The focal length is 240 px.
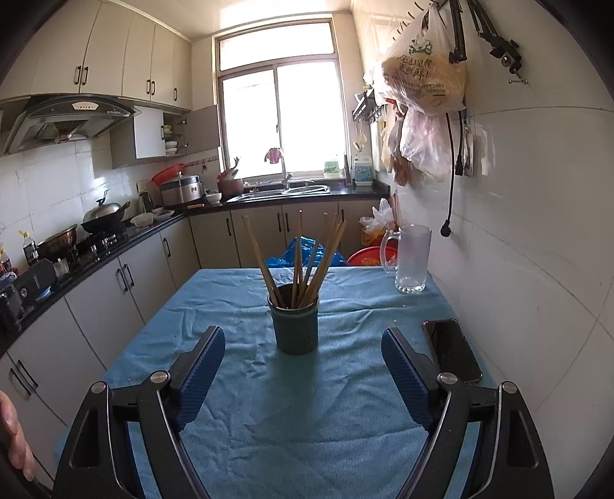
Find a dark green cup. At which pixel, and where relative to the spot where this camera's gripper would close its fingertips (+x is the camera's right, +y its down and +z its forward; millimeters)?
(294, 324), offset (-13, 55, 225)

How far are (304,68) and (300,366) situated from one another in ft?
7.523

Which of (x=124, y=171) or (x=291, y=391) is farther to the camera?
(x=124, y=171)

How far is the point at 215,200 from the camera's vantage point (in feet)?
5.576

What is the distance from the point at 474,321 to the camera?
1.667ft

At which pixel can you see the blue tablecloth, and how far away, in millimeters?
[238, 303], 541 millimeters

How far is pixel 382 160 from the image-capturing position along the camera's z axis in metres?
1.124

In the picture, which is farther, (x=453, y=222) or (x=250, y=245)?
(x=250, y=245)

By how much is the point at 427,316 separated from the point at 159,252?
56.25 inches

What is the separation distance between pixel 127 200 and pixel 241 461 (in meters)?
2.001

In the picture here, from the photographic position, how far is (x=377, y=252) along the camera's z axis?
1.031 m

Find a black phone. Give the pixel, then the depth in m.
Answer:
[452,349], 0.331 m

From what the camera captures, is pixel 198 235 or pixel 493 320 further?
pixel 198 235

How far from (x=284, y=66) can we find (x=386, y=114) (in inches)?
52.75

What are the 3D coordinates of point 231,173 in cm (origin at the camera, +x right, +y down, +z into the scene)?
(-57.7, -74.9, 176.9)

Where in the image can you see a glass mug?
(411, 258)

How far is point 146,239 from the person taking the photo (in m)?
1.137

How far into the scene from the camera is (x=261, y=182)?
2.047 meters

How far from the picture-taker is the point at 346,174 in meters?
1.800

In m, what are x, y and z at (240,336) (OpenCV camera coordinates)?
(-0.122, 0.139, 0.437)

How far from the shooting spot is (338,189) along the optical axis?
1624mm
